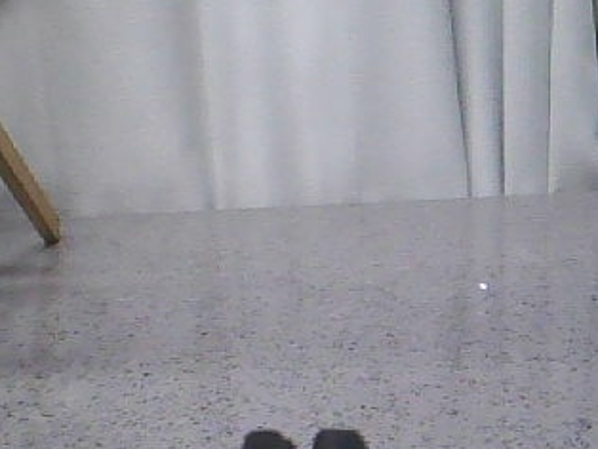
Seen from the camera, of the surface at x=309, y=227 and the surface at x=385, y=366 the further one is the surface at x=309, y=227.
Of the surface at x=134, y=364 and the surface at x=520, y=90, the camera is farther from the surface at x=520, y=90.
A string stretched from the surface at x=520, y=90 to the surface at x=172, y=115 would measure 26.0 cm.
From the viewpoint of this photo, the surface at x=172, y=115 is 71.0 cm away.
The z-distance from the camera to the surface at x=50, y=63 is 69.3 cm.
